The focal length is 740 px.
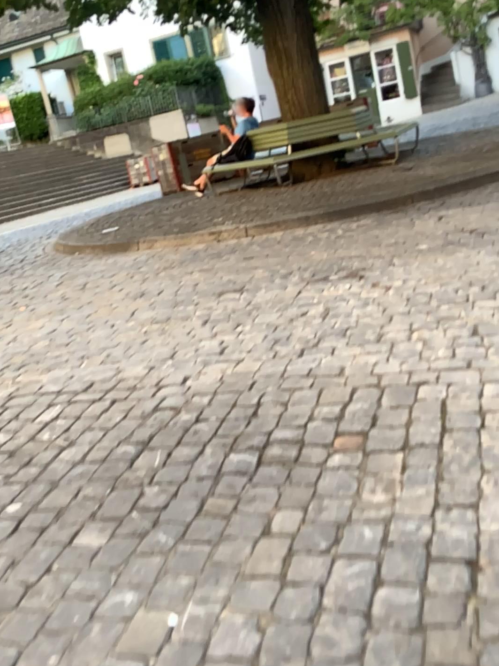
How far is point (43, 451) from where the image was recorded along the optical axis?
307 cm

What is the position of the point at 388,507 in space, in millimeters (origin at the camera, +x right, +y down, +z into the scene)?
(413, 519, 2230)

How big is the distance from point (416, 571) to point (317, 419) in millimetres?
999

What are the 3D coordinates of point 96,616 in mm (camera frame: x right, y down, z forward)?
(-404, 747, 1993)

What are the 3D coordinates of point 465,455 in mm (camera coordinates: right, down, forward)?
(703, 396, 2426)

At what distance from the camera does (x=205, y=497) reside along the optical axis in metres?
2.49

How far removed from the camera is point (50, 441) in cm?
315

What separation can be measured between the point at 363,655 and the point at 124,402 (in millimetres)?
1943

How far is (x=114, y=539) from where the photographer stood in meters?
2.34

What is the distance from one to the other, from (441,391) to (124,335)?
2.17 meters

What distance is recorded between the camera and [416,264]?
15.2 ft

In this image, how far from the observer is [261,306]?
174 inches

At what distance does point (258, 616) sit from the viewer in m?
1.89

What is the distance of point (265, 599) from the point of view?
194 cm

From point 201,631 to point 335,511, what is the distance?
0.58 metres

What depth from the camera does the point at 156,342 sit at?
419 cm
